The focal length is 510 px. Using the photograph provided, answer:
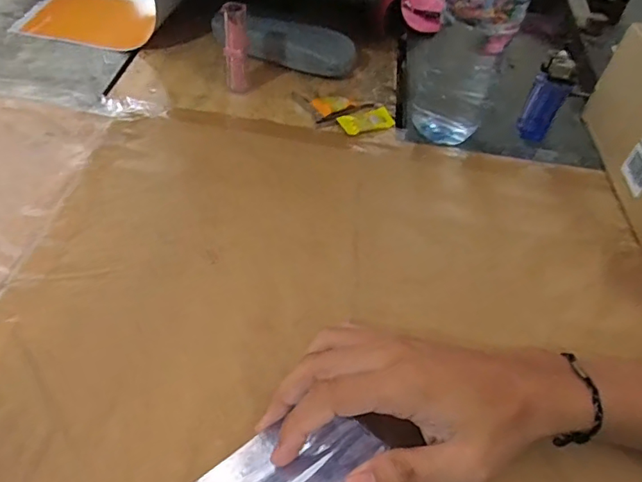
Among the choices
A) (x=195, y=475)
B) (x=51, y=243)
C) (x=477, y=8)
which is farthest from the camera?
(x=477, y=8)

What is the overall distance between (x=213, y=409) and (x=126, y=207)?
0.173 m

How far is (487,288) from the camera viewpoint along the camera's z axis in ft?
1.223

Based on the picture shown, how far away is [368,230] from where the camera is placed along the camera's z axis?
399 millimetres

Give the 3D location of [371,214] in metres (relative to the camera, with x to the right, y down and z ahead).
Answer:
(0.040, -0.022, 0.410)

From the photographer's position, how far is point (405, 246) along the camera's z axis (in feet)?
1.285

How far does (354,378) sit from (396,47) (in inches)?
18.33

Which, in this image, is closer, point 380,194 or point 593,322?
point 593,322

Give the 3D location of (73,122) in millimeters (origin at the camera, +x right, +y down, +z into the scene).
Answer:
(-218, -104, 440)

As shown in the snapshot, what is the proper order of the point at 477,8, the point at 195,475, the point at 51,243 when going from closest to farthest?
the point at 195,475 → the point at 51,243 → the point at 477,8

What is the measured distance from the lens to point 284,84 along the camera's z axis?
20.64 inches

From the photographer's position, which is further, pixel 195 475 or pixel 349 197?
pixel 349 197

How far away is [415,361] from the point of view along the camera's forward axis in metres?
0.265

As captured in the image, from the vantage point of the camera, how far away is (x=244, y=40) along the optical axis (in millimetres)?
473

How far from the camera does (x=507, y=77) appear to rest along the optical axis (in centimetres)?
59.9

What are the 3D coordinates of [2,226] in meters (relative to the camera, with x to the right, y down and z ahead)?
(-0.226, -0.010, 0.353)

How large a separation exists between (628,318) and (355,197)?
21.8 cm

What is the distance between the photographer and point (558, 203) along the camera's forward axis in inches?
17.22

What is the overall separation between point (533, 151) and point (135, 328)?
402mm

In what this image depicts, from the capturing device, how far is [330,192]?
418mm

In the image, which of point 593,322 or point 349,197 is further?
point 349,197

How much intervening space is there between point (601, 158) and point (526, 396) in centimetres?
32.2

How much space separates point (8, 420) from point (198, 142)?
25.7 centimetres
